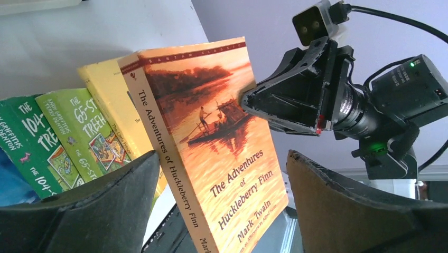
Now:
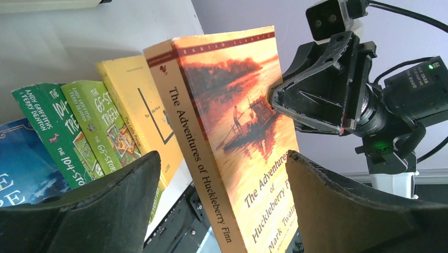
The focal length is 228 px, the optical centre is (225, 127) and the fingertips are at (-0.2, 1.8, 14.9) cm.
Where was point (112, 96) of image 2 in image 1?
[97, 103]
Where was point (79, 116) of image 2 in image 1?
[57, 129]
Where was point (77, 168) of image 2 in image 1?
[54, 188]
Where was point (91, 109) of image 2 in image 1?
[70, 121]
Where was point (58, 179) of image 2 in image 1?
[36, 198]
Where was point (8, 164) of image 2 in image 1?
out of view
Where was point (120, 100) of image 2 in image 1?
[105, 107]
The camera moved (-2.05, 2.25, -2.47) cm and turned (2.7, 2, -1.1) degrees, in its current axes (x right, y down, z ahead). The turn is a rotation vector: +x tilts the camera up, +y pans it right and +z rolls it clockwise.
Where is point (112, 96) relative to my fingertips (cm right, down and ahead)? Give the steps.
Match in image 1: (97, 103)
Lens distortion: small
Corrected for the turn = (97, 103) rotated by (-2.7, -2, 1.1) degrees = (87, 111)
Parallax in x = 87 − 112 = -25 px
Pixels from centre = 87 − 225 = -138 px
Depth = (focal length × move right − pixels from centre × move ahead) / parallax = (228 × (-2.05) − (-138) × (-2.47)) / (-25) = (-467.4 − 340.86) / (-25) = -808.26 / (-25) = 32.3 cm
Right of the camera ≈ -16.2 cm
Down from the camera ≈ -4.4 cm
From the fingertips = (right, down, depth) − fingertips = (-16.2, -4.4, 32.3) − (-0.2, 1.8, 14.9) = (-16.0, -6.2, 17.4) cm
Between the fingers? no
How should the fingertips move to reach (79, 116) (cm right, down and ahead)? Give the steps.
Match in image 1: (57, 129)
Lens distortion: small
Corrected for the turn = (57, 129) rotated by (-2.7, -2, 1.1) degrees = (44, 137)
Parallax in x = 44 − 79 = -35 px
Pixels from centre = 44 − 225 = -181 px
Depth = (focal length × move right − pixels from centre × move ahead) / parallax = (228 × (-2.05) − (-181) × (-2.47)) / (-35) = (-467.4 − 447.07) / (-35) = -914.47 / (-35) = 26.1 cm
Right of the camera ≈ -16.9 cm
Down from the camera ≈ -1.2 cm
From the fingertips = (right, down, depth) − fingertips = (-16.9, -1.2, 26.1) − (-0.2, 1.8, 14.9) = (-16.7, -3.0, 11.2) cm
Between the fingers? no
